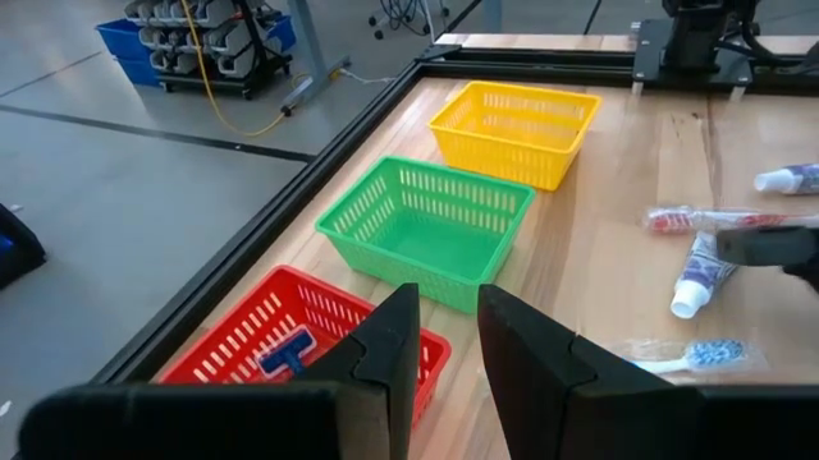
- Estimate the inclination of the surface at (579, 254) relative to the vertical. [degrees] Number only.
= 90
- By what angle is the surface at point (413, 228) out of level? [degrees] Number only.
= 2
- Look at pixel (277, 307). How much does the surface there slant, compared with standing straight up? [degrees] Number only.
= 18
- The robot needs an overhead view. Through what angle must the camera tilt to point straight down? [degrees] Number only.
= 47
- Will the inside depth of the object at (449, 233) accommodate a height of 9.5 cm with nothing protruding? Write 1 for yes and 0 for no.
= 0
